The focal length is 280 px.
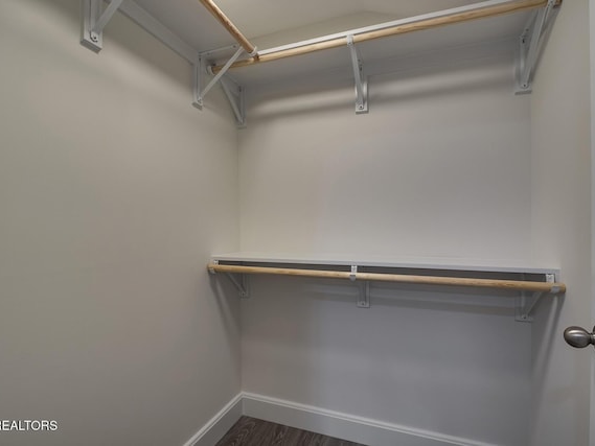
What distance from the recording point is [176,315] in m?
1.32

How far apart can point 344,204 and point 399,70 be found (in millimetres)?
767

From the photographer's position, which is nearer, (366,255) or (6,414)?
(6,414)

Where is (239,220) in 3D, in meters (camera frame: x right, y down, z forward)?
(-0.37, -0.01, 1.82)

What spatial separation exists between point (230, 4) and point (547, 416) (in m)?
2.22

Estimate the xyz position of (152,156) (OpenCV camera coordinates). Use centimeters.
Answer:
(-63, -29, 121)

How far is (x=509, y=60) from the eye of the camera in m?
1.32

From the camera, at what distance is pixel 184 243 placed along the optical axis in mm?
1374

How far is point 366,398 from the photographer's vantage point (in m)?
1.57

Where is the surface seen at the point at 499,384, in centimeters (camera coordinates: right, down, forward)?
(98, 78, 136)

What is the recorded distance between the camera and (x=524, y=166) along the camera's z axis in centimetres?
131

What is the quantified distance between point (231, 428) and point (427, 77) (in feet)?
7.40

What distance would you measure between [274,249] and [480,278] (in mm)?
1083

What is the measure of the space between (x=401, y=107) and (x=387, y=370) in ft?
4.69

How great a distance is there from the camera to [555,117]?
102 cm

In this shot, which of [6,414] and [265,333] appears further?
[265,333]

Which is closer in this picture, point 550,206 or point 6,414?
point 6,414

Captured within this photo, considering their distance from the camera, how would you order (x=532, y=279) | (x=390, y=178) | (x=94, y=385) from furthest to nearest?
(x=390, y=178), (x=532, y=279), (x=94, y=385)

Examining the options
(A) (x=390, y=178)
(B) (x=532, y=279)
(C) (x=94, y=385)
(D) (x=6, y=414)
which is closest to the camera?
(D) (x=6, y=414)

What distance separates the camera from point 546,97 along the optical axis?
1.11 metres

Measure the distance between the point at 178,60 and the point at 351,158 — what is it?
3.32 feet

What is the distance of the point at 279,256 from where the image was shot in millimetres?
1517

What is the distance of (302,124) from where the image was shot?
168 centimetres
